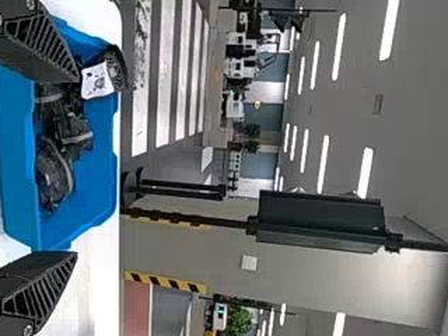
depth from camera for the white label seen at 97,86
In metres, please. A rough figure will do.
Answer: 0.50
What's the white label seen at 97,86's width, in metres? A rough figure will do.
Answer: 0.05
